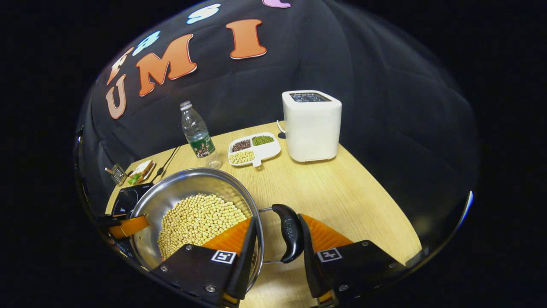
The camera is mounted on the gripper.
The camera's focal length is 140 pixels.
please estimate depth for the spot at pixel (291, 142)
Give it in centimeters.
31.0 centimeters.
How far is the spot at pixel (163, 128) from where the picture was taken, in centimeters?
About 51.4 centimeters from the camera.
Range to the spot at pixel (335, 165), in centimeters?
The camera is 30.7 centimeters from the spot at pixel (335, 165).
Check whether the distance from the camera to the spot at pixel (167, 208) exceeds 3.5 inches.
yes
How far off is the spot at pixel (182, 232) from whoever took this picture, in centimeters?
I'd estimate 16.2 centimeters.
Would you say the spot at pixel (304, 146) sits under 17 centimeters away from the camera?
no
